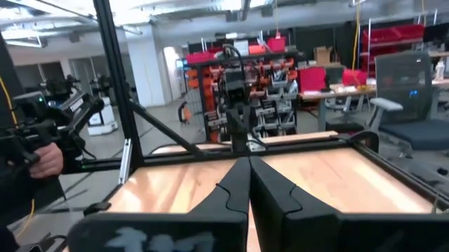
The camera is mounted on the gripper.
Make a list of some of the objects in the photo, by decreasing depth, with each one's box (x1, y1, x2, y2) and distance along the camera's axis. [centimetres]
cardboard box: [314, 46, 333, 64], 421.6 cm
red storage bin: [362, 28, 401, 46], 379.1 cm
red storage bin: [393, 24, 424, 40], 374.6 cm
white mobile robot base: [88, 97, 118, 136], 371.3 cm
red storage bin: [186, 52, 214, 64], 261.2 cm
red storage bin: [298, 66, 326, 92], 249.1 cm
red storage bin: [342, 69, 368, 86], 236.7 cm
clear plastic bottle: [435, 59, 445, 80], 236.3 cm
red storage bin: [267, 36, 286, 52], 225.8 cm
wooden desk: [299, 79, 449, 132], 224.3 cm
dark gray office chair: [368, 51, 449, 158], 200.9 cm
wooden desk: [107, 132, 431, 252], 54.6 cm

